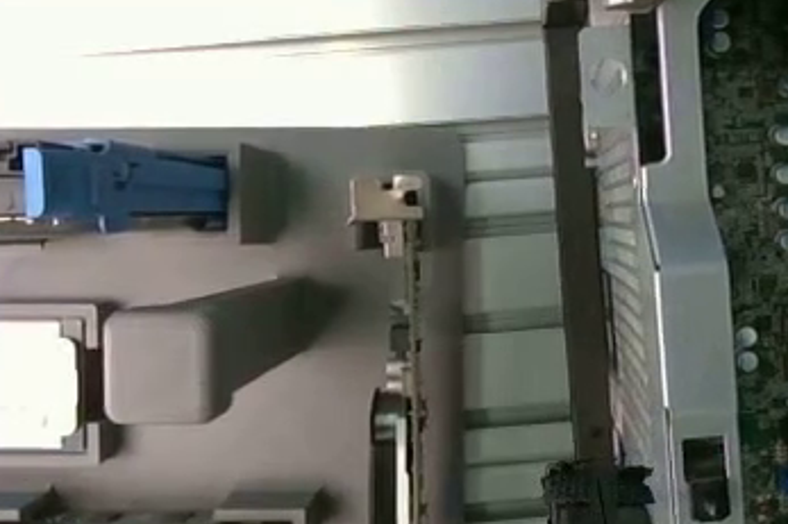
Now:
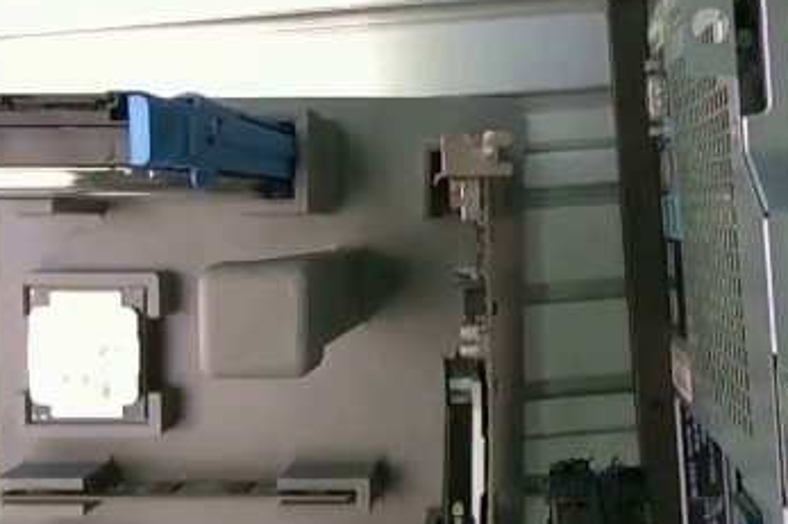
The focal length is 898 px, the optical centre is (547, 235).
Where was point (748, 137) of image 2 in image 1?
[646, 187]
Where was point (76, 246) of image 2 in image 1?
[15, 276]
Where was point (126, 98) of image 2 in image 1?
[22, 150]
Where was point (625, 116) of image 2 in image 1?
[561, 148]
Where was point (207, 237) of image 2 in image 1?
[148, 266]
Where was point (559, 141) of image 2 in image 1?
[500, 170]
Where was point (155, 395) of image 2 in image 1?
[93, 426]
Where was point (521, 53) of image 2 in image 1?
[461, 82]
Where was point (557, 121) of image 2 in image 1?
[498, 150]
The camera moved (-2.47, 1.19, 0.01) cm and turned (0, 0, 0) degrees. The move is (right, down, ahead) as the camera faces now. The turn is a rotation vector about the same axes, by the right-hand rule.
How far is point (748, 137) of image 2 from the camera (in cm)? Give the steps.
Same point in image 1: (646, 187)
Lens distortion: small
Corrected for the turn = (646, 187) rotated by (0, 0, 0) degrees = (646, 187)
Shift in x = 646 - 748 = -102 px
Pixels from centre = 646 - 547 = 99 px
Depth = (focal length · move right - pixels from centre · move ahead) / shift = (898 · (-2.47) - 99 · 0.01) / (-102) = (-2218.06 - 0.99) / (-102) = -2219.05 / (-102) = 21.8 cm
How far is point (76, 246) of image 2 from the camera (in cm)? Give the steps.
Same point in image 1: (15, 276)
Lens distortion: small
Corrected for the turn = (15, 276) rotated by (0, 0, 0) degrees = (15, 276)
Shift in x = 15 - 76 = -61 px
Pixels from centre = 15 - 547 = -532 px
Depth = (focal length · move right - pixels from centre · move ahead) / shift = (898 · (-2.47) - (-532) · 0.01) / (-61) = (-2218.06 - (-5.32)) / (-61) = -2212.74 / (-61) = 36.3 cm
